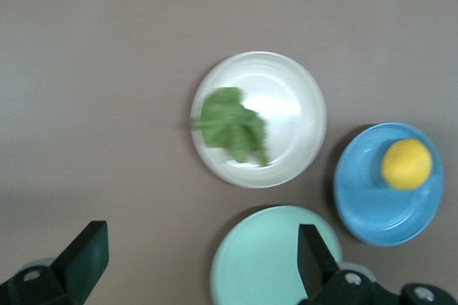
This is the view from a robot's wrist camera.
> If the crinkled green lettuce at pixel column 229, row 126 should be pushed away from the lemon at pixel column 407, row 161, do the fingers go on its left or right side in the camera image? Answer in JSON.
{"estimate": "right"}
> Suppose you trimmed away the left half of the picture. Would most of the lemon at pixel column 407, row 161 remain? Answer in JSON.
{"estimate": "yes"}
